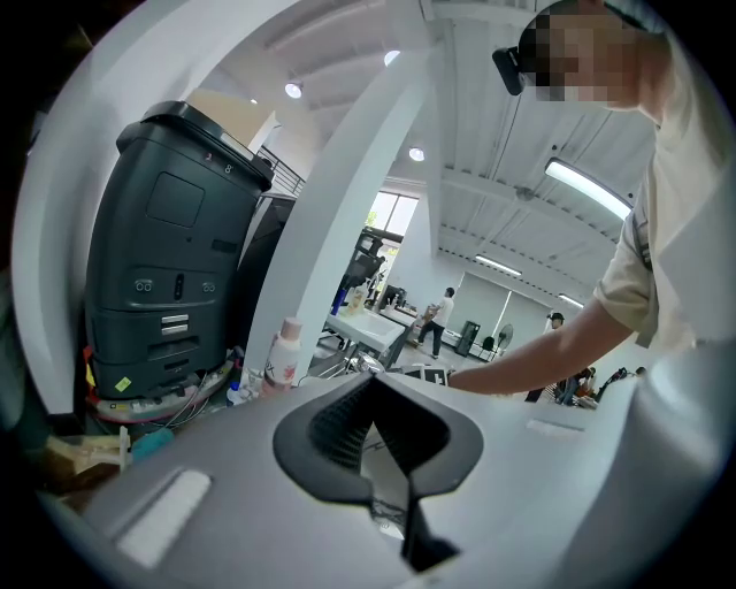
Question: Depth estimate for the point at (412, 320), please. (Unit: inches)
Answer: 87.8

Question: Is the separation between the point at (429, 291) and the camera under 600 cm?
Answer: Yes.

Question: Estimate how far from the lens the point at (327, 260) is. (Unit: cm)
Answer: 61.9

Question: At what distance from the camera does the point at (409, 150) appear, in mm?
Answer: 3939

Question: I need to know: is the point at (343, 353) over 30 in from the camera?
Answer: Yes.

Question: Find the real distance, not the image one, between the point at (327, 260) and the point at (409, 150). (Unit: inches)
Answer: 202.3

